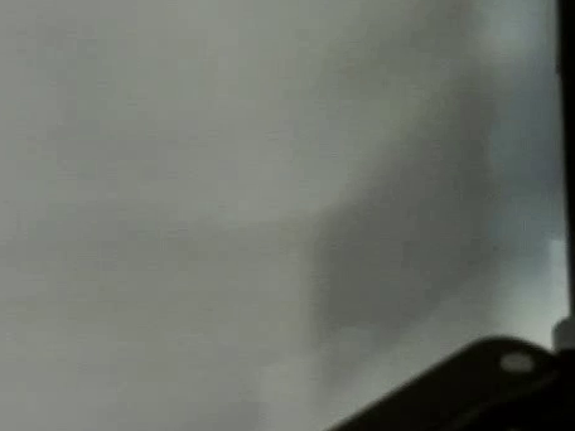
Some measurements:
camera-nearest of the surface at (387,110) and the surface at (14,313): surface at (14,313)
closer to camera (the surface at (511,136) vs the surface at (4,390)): surface at (4,390)
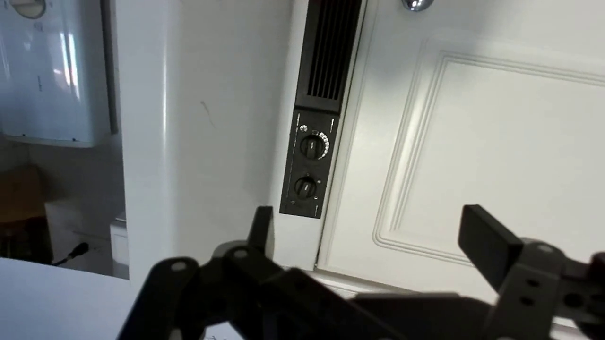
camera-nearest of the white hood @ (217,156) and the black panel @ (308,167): white hood
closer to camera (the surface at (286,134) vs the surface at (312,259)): surface at (286,134)
